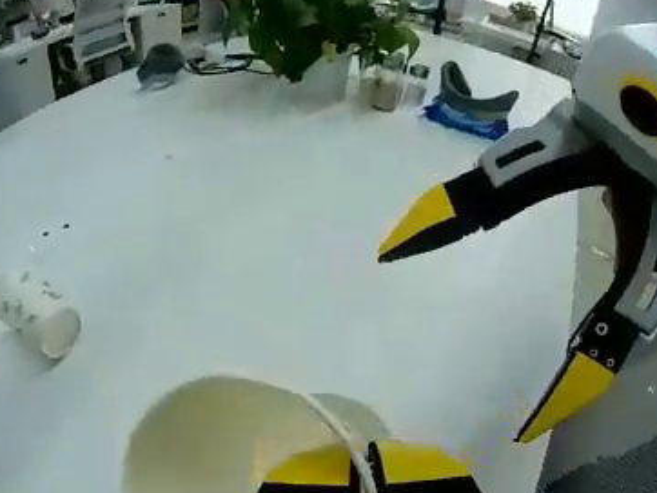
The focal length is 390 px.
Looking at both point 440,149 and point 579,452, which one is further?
point 440,149

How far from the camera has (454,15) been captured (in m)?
3.46

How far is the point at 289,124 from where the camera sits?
677mm

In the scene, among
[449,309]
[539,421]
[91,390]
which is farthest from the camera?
[449,309]

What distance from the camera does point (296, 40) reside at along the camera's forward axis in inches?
25.82

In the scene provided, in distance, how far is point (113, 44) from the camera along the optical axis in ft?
7.33

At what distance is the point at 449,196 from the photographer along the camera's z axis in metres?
0.18

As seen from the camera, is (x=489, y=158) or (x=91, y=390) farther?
(x=91, y=390)

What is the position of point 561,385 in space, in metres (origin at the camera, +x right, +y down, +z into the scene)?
(0.095, 0.057, 0.128)

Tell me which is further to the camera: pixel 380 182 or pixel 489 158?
pixel 380 182

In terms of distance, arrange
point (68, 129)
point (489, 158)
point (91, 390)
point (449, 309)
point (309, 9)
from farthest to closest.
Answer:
point (68, 129), point (309, 9), point (449, 309), point (91, 390), point (489, 158)

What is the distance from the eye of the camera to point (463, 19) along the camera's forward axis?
311.2 cm

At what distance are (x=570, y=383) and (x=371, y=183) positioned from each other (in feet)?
1.45

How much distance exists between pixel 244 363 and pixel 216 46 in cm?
114.5

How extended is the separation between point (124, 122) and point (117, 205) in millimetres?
308

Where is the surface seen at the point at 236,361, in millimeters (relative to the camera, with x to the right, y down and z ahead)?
(-81, 99, 318)

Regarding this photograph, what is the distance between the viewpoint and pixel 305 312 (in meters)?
0.36

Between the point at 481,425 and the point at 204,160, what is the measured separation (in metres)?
0.51

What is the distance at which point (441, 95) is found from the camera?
733mm

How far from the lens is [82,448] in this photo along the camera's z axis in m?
0.24

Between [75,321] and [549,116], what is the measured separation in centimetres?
40.3

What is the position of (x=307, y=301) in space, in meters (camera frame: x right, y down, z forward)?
(-0.021, 0.054, 0.374)

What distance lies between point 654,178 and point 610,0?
5644mm
